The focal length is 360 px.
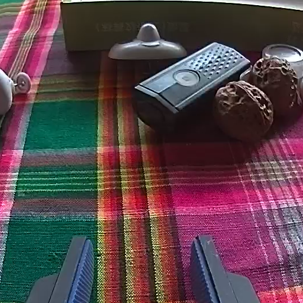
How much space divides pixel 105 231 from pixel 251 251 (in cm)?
5.7

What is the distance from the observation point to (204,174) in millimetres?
155

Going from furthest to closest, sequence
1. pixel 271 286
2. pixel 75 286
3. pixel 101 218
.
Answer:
pixel 101 218
pixel 271 286
pixel 75 286

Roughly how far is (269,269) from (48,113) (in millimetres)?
133

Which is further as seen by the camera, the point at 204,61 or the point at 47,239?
the point at 204,61

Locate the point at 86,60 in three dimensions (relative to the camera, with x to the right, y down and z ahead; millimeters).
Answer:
(-42, -59, 220)

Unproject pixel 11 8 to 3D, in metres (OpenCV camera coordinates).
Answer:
(-0.127, -0.132, 0.288)

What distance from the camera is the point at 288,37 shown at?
0.741ft

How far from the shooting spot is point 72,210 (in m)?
0.141

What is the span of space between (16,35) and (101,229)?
186 mm

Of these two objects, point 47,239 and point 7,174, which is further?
point 7,174

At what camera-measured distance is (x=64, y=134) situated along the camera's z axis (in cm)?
17.2

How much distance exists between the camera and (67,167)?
157mm

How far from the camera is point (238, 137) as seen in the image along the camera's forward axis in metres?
0.164

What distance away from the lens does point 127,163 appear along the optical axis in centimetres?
15.9

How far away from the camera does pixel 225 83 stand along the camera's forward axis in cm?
17.4

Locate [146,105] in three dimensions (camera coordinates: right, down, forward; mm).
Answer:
(-2, -21, 162)

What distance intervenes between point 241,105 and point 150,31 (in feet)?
0.236

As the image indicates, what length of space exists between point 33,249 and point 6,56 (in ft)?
0.512

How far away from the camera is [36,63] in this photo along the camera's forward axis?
21.8 cm

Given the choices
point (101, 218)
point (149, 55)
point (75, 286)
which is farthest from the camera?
point (149, 55)

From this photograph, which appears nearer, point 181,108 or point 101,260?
point 101,260

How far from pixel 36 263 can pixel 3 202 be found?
0.111 ft
